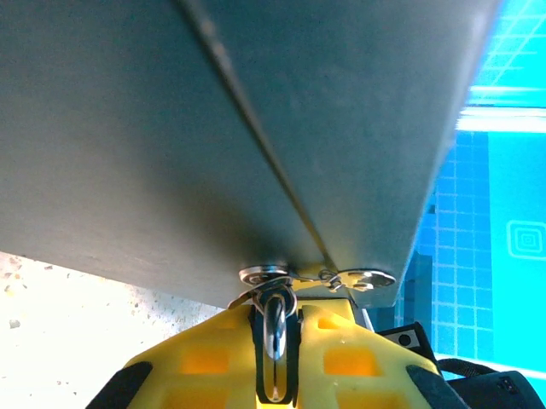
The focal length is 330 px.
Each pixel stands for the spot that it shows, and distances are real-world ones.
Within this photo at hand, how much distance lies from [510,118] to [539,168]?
0.118m

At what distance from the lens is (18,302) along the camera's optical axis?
94 millimetres

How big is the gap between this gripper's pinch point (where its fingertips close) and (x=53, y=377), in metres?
0.080

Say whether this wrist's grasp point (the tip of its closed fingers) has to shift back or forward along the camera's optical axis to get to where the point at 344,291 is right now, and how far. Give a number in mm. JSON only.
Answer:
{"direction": "forward", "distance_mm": 20}

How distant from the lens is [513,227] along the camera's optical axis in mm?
662

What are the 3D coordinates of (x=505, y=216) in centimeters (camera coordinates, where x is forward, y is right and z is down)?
(66.9, 47.3, 2.6)

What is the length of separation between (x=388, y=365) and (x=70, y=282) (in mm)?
105

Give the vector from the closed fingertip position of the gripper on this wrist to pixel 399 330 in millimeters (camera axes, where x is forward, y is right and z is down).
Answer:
(85, 67, 34)

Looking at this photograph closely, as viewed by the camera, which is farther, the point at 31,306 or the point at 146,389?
the point at 31,306

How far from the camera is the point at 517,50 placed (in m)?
0.551

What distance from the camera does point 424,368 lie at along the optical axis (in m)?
0.060

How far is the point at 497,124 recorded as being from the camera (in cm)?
70.6

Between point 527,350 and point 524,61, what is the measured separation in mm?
518

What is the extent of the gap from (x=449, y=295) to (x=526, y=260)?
0.165 meters

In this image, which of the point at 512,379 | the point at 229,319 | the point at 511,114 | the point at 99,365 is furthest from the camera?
the point at 511,114

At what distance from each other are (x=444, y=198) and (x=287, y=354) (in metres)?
0.724

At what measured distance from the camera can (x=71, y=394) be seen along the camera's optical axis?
11.8 cm

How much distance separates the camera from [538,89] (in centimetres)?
62.8

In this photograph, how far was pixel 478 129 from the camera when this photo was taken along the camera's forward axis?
0.717 metres

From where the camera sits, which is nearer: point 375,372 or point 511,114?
point 375,372

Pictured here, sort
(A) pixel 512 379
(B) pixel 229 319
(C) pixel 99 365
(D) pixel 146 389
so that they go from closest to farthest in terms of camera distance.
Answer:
(D) pixel 146 389
(B) pixel 229 319
(C) pixel 99 365
(A) pixel 512 379

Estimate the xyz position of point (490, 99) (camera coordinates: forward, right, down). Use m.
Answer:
(0.678, 0.448, -0.216)

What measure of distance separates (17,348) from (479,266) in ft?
2.436

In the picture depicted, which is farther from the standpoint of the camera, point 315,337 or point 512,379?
point 512,379

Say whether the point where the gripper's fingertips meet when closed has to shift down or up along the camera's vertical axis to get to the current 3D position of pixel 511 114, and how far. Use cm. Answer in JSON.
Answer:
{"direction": "up", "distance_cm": 22.3}

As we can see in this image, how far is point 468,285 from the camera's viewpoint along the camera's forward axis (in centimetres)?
64.7

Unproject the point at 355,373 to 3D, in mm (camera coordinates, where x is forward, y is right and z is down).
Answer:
(69, 17, 35)
